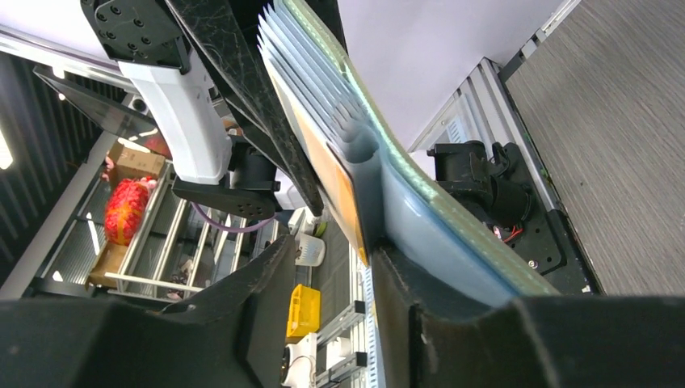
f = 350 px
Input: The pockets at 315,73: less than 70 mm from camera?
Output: no
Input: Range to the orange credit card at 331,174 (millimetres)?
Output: 121 mm
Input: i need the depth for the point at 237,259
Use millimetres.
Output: 3873 mm
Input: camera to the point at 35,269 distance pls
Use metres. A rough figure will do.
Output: 3.31 m
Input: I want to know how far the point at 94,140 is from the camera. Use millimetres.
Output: 4033 mm
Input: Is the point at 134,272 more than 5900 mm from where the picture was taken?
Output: no
